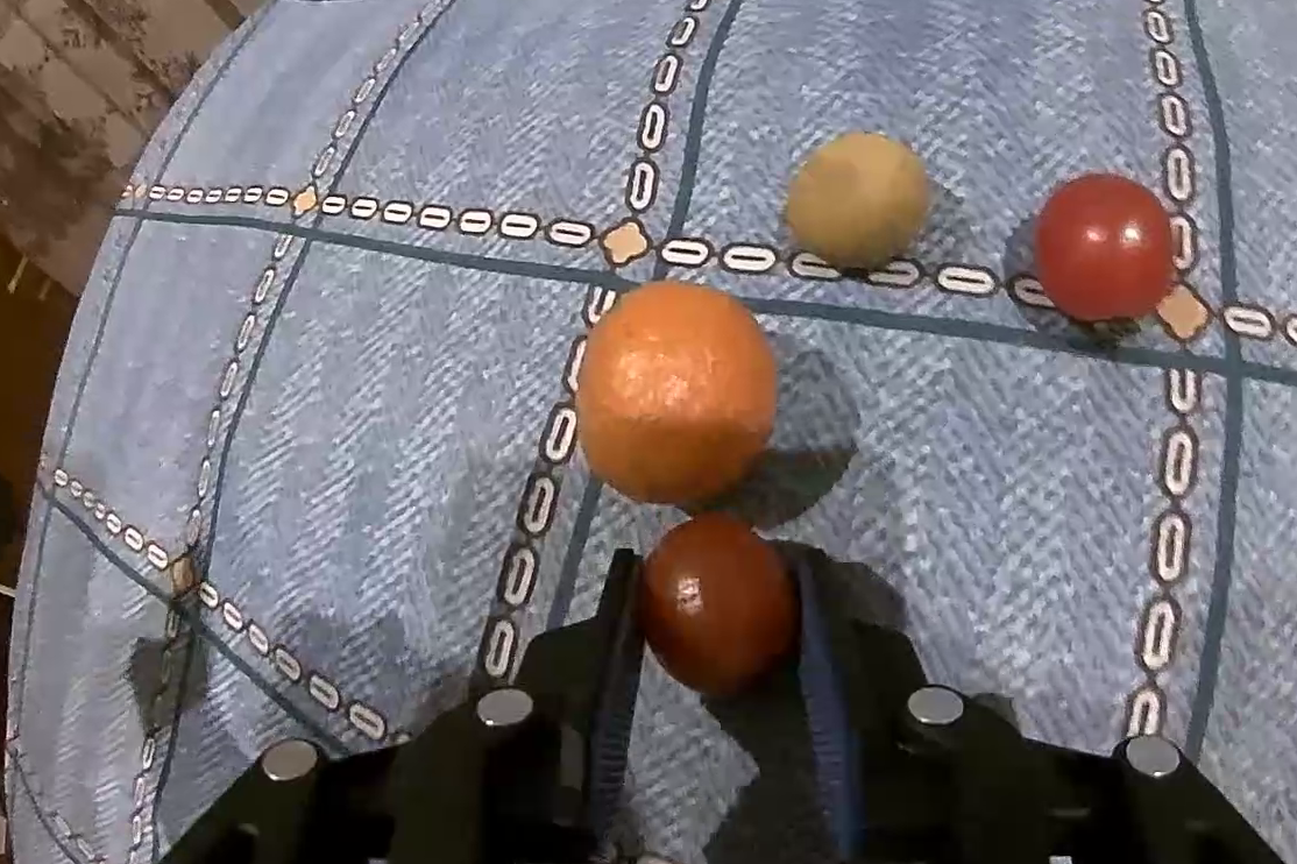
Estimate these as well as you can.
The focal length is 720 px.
From the camera's view, relative to the small yellow-green round fruit at (859, 199), the bright red round fruit at (1105, 243) is on the right.
Horizontal move in the image needed to bring the bright red round fruit at (1105, 243) to the big round orange fruit at (677, 408): left.
Horizontal move in the image needed to bring the small dark red round fruit at (717, 600) to the bright red round fruit at (1105, 243): right.
The vertical direction in the picture that takes the small yellow-green round fruit at (859, 199) to the small dark red round fruit at (717, 600) is down.
Considering only the image's vertical axis, the way the small dark red round fruit at (717, 600) lies from the big round orange fruit at (677, 408) is down.
